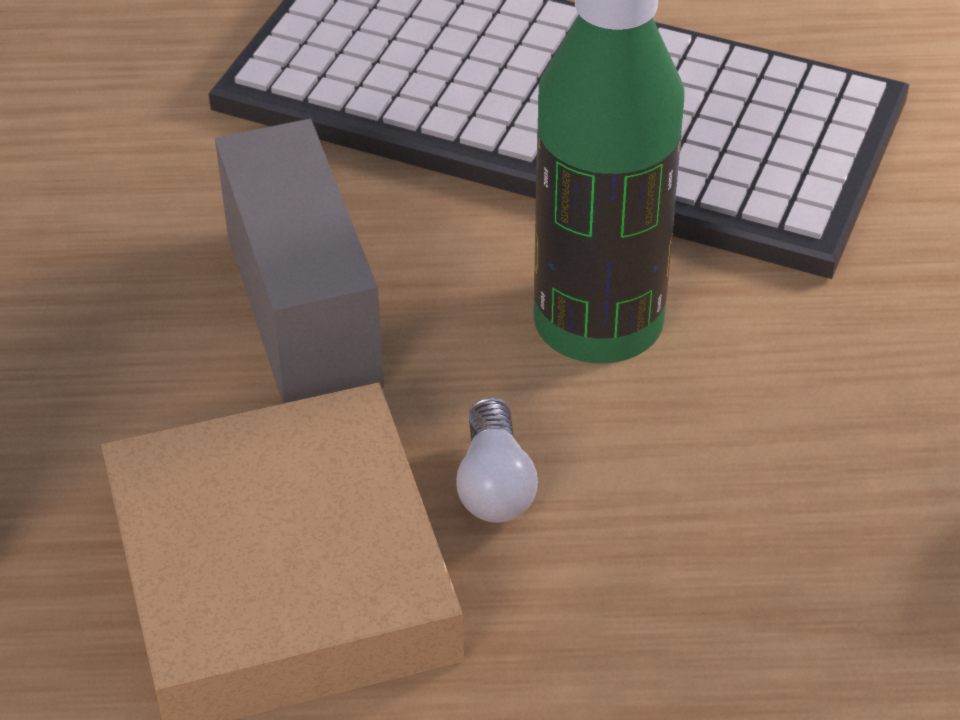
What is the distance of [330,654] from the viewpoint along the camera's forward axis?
0.68 meters

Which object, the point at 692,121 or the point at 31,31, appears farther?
the point at 31,31

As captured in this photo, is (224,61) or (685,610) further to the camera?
(224,61)

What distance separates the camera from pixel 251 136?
822 millimetres

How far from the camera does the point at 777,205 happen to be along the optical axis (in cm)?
85.1

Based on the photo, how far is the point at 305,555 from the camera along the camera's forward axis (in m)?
0.70

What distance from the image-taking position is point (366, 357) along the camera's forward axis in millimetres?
786

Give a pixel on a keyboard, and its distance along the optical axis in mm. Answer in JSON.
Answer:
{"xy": [475, 112], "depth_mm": 900}

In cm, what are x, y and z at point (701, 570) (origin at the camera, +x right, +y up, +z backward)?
(8.3, -7.9, -73.7)

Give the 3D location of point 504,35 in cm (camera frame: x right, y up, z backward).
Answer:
(1.2, 15.5, -93.5)

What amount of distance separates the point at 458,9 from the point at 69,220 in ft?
0.71

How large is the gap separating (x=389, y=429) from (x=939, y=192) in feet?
0.97

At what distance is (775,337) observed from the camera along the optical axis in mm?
820

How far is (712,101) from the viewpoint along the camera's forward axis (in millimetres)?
900

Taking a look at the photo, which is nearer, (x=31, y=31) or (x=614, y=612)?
(x=614, y=612)

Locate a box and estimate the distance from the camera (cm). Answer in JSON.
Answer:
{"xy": [281, 556], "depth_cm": 70.4}

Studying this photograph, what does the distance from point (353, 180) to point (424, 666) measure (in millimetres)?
270

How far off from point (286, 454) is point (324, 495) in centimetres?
2.5

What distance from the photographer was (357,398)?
0.76m
